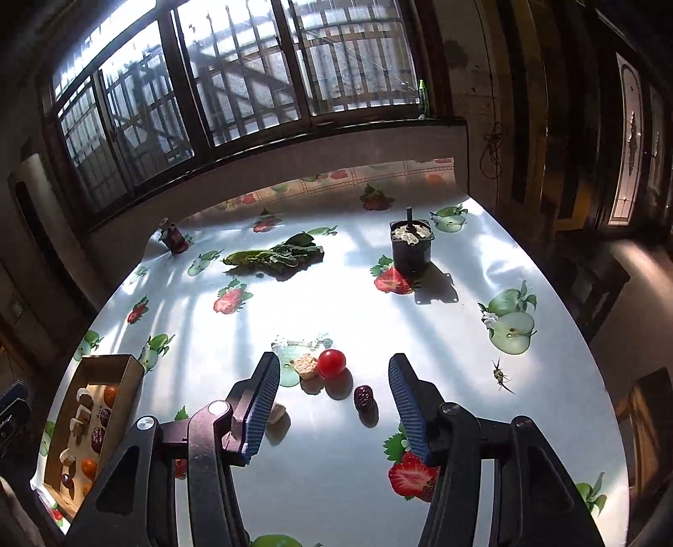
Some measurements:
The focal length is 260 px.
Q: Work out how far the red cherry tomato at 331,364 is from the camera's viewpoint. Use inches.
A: Roughly 9.9 in.
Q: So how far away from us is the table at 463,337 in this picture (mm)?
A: Somewhere near 263 mm.
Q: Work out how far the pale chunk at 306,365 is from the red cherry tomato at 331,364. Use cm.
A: Looks like 3.0 cm.
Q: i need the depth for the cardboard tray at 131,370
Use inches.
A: Its depth is about 11.2 in.
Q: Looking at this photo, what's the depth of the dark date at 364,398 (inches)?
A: Approximately 8.8 in.
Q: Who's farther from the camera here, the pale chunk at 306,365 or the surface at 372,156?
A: That's the surface at 372,156.
